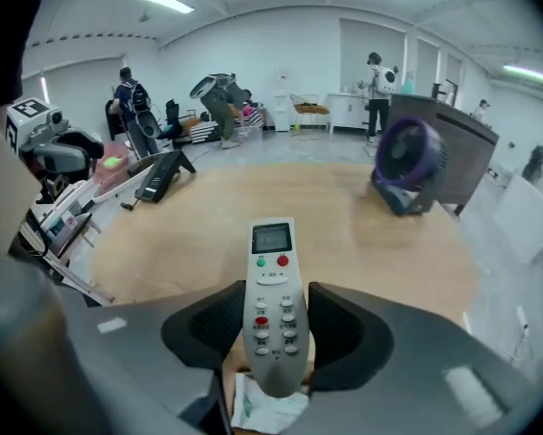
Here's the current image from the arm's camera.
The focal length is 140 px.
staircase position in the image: not in frame
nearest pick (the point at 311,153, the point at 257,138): point at 311,153
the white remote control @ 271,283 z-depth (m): 0.09
